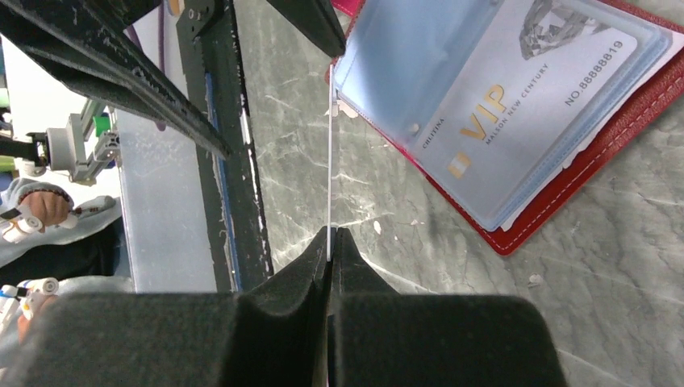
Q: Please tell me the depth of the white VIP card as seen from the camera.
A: 13.9 centimeters
